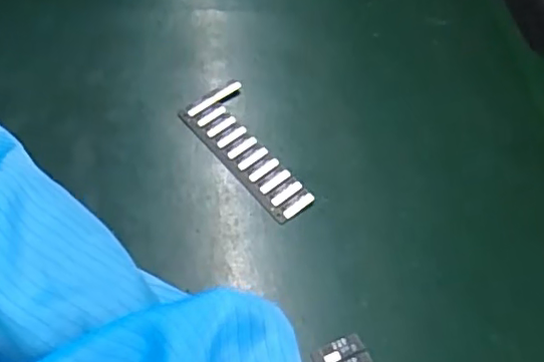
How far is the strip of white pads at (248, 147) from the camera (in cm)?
34.9
